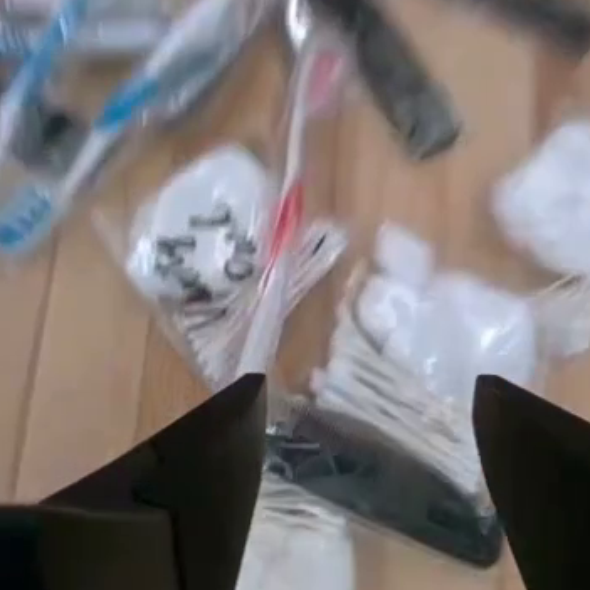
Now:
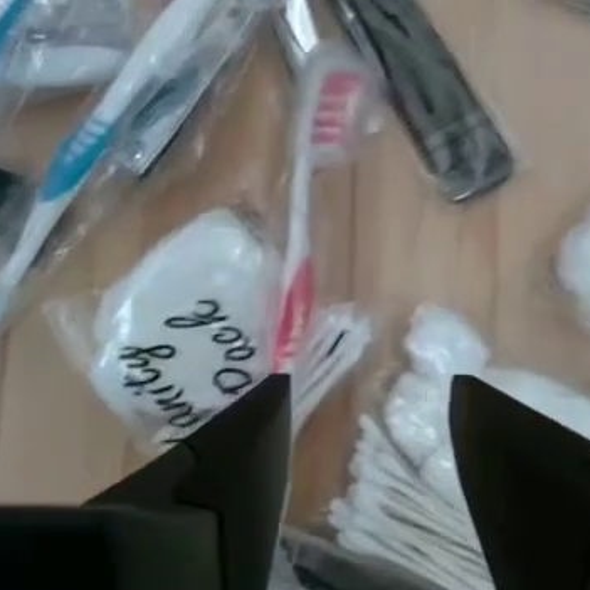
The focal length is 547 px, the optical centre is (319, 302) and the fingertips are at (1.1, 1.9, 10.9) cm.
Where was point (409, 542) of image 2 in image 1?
[371, 401]
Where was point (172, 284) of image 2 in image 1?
[194, 195]
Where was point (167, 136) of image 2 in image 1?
[195, 92]
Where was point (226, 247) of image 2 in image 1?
[237, 170]
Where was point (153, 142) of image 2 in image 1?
[185, 95]
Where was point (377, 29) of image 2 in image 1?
[358, 23]
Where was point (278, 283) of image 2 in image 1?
[277, 196]
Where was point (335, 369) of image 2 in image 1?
[318, 266]
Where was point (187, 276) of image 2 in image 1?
[206, 189]
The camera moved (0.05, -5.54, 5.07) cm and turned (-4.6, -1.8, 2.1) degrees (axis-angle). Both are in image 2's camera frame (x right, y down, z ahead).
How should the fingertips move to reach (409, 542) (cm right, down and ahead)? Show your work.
In image 1: (371, 401)
Lens distortion: small
Corrected for the turn = (371, 401) rotated by (4.6, 1.8, -2.1) degrees = (391, 354)
Shift in y = 354 − 542 = -188 px
Pixels from centre = 354 − 302 = 52 px
Depth = (focal length × move down − pixels from centre × move ahead) / shift = (547 × (-5.54) − 52 × 5.07) / (-188) = (-3030.38 − 263.64) / (-188) = -3294.02 / (-188) = 17.5 cm
Right of the camera = (x − centre x) × depth / focal length = (409 − 319) × 17.5 / 547 = 2.9 cm
Down from the camera = (y − centre y) × depth / focal length = (542 − 302) × 17.5 / 547 = 7.7 cm
From the fingertips = (right, down, depth) − fingertips = (2.9, 7.7, 17.5) − (1.1, 1.9, 10.9) = (1.8, 5.8, 6.6) cm
If I closed now, would that point be between the fingertips? no
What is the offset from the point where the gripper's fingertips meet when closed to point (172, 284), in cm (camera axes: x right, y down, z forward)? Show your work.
In image 1: (194, 195)
Lens distortion: small
Corrected for the turn = (194, 195) rotated by (4.6, 1.8, -2.1) degrees = (205, 154)
Shift in y = 154 − 284 = -130 px
Pixels from centre = 154 − 302 = -148 px
Depth = (focal length × move down − pixels from centre × move ahead) / shift = (547 × (-5.54) − (-148) × 5.07) / (-130) = (-3030.38 − (-750.36)) / (-130) = -2280.02 / (-130) = 17.5 cm
Right of the camera = (x − centre x) × depth / focal length = (172 − 319) × 17.5 / 547 = -4.7 cm
Down from the camera = (y − centre y) × depth / focal length = (284 − 302) × 17.5 / 547 = -0.6 cm
From the fingertips = (right, down, depth) − fingertips = (-4.7, -0.6, 17.5) − (1.1, 1.9, 10.9) = (-5.8, -2.5, 6.6) cm
If I closed now, would that point be between the fingertips? no
